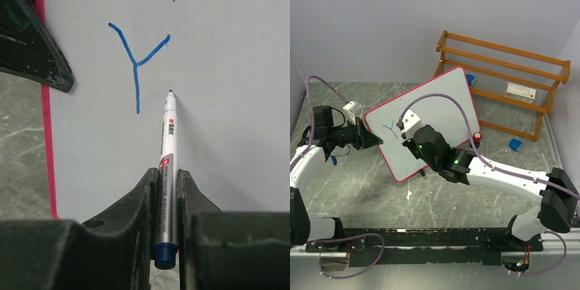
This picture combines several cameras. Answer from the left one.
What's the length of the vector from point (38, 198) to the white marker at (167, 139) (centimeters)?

24.0 cm

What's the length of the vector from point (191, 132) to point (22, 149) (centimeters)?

23.4 cm

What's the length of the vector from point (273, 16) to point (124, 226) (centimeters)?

18.1 cm

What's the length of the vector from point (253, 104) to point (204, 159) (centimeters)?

7.3 cm

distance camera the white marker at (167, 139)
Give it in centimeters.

16.6 cm

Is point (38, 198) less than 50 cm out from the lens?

yes

